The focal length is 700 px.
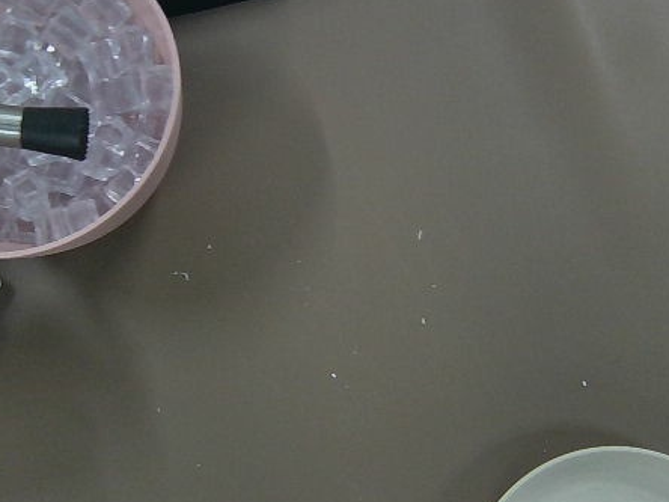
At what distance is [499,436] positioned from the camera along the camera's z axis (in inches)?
18.09

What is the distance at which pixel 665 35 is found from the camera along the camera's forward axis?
51.1cm

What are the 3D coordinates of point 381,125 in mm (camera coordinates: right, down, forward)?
(34, -89, 503)

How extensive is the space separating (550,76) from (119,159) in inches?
12.05

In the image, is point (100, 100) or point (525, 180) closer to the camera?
point (100, 100)

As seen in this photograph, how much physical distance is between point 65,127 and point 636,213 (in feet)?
1.24

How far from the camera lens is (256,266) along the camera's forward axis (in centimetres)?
48.6

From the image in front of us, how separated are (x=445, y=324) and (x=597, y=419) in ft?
0.38

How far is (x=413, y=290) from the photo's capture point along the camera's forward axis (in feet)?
1.57

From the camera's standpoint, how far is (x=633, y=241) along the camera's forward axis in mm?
482

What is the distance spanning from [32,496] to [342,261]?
258 millimetres

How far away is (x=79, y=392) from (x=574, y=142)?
1.260ft

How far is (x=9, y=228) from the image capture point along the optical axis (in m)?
0.45

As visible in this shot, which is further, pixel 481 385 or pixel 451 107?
pixel 451 107

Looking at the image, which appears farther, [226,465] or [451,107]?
[451,107]

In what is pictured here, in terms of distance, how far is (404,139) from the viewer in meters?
0.50

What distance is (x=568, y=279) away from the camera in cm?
47.8

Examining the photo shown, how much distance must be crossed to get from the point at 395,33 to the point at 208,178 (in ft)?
0.57

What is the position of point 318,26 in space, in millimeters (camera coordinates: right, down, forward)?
(-12, -165, 519)

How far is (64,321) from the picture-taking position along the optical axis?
0.48 metres

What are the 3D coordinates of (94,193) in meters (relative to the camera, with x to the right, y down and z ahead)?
(-0.154, -0.037, 0.452)
